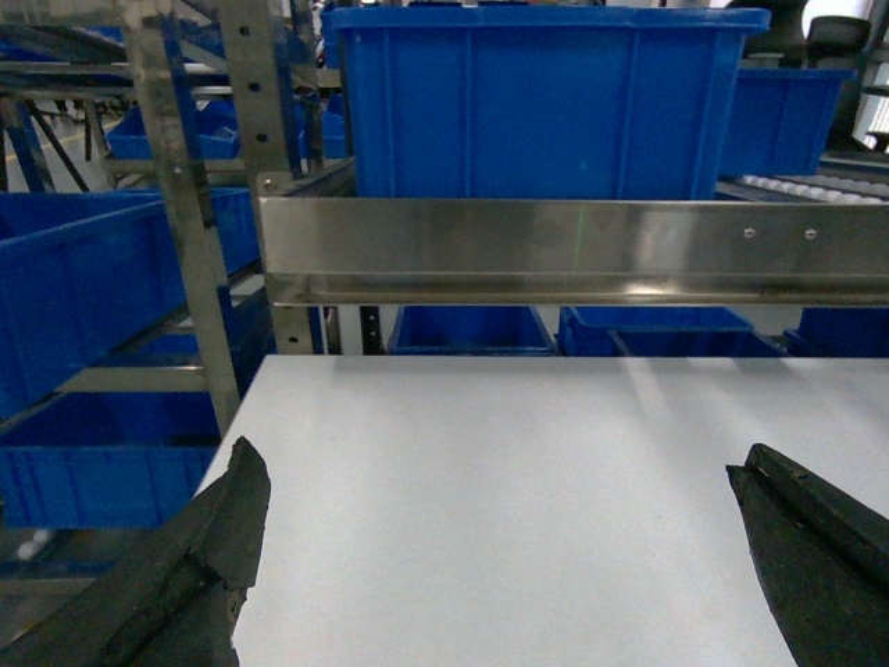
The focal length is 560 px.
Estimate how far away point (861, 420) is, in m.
0.533
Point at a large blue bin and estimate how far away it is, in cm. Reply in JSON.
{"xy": [517, 103], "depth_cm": 47.5}
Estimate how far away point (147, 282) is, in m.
0.805
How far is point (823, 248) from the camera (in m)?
0.525
